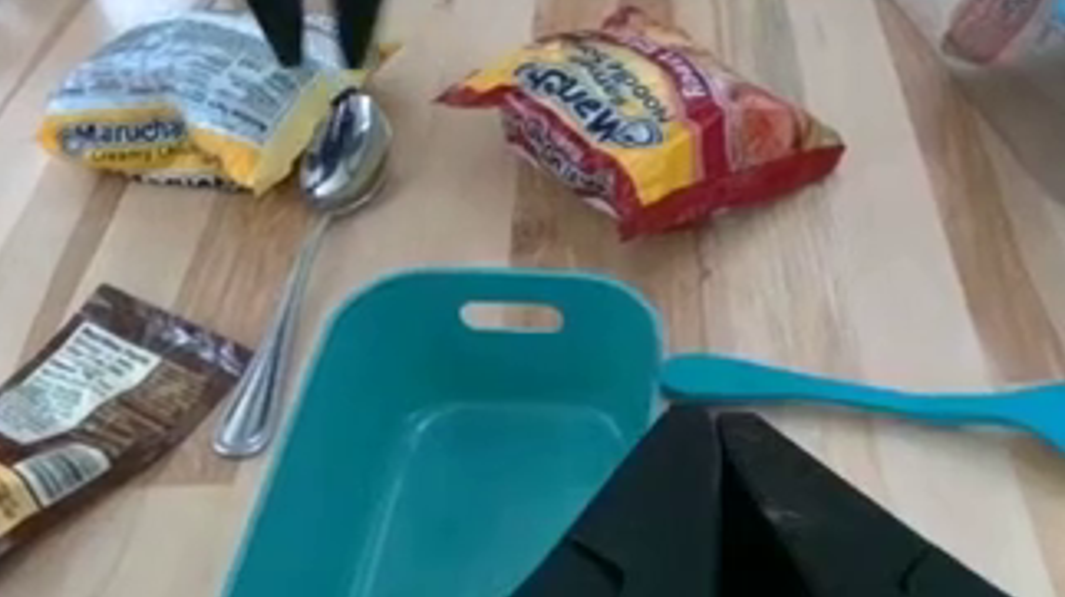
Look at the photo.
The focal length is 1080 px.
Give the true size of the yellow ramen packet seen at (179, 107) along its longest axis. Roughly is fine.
Roughly 124 millimeters at its longest.
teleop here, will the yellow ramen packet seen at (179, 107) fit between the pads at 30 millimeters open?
Nope.
